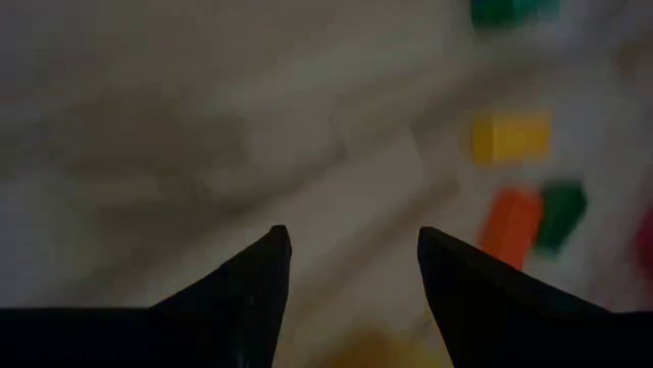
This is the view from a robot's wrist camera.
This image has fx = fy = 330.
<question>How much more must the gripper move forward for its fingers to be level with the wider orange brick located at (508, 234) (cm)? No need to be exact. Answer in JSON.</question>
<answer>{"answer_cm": 13}</answer>
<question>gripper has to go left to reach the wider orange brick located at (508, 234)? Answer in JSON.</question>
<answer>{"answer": false}</answer>
